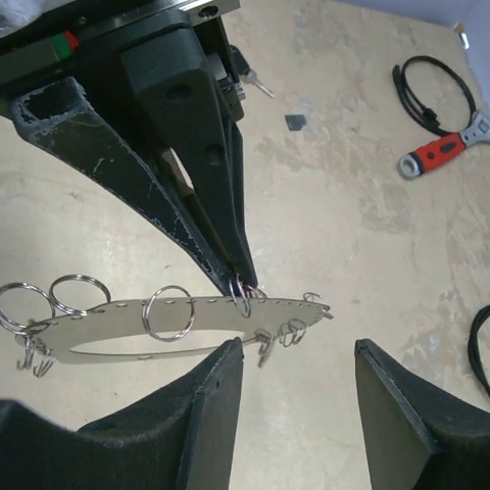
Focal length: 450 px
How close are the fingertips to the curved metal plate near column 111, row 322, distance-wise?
The separation between the fingertips and the curved metal plate near column 111, row 322 measures 86 mm.
